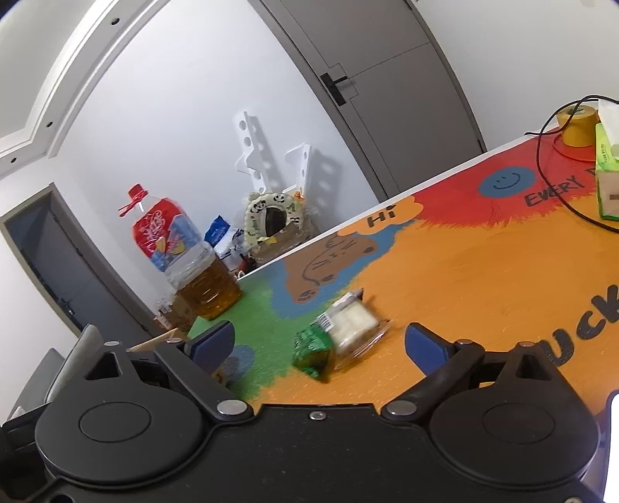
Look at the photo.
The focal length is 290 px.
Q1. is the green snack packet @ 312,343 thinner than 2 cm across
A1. No

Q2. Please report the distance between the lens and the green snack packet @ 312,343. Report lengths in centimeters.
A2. That's 26.2 cm.

